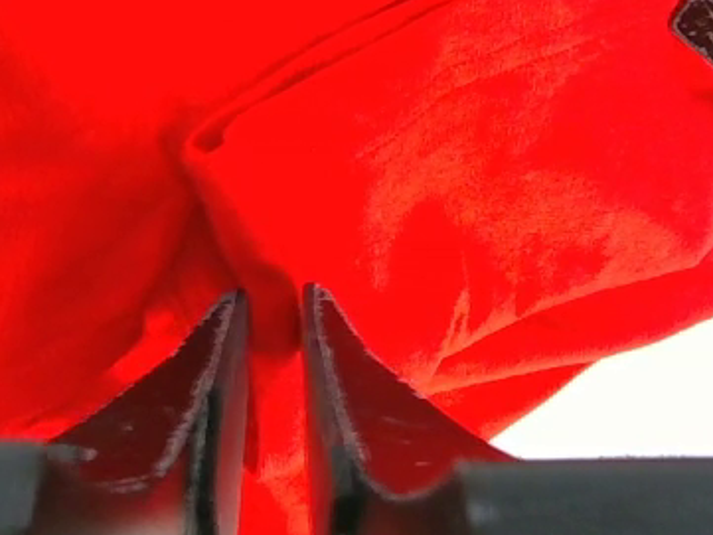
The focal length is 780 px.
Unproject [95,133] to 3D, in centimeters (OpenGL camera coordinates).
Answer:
(-4.5, 2.3, -12.8)

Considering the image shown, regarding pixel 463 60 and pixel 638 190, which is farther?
pixel 638 190

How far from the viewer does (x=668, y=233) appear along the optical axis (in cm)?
21.8

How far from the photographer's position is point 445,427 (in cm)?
8.5

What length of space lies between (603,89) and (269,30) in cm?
9.5

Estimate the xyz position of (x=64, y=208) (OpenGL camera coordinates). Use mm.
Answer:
(-51, 10, -131)

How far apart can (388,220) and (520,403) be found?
91 mm

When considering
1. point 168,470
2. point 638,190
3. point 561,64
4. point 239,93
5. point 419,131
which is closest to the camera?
point 168,470

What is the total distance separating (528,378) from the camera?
0.23 m

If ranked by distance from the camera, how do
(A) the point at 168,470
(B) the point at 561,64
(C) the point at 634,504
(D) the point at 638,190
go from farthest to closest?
(D) the point at 638,190 → (B) the point at 561,64 → (A) the point at 168,470 → (C) the point at 634,504

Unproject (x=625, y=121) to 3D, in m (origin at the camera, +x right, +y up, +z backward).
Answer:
(0.068, 0.037, -0.201)

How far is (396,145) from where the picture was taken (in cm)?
15.8

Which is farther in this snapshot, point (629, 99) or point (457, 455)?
point (629, 99)

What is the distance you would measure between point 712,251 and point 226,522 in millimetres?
207

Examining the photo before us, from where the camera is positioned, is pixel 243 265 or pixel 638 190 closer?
pixel 243 265

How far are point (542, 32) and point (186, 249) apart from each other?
9.3 cm

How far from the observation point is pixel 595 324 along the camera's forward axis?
0.23 meters

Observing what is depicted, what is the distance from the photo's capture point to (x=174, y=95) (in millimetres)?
134

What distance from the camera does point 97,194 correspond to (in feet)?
0.44

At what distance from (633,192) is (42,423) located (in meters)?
0.15

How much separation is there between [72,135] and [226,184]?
0.03m

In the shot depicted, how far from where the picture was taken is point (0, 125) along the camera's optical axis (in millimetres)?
119

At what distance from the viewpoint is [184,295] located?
149 millimetres
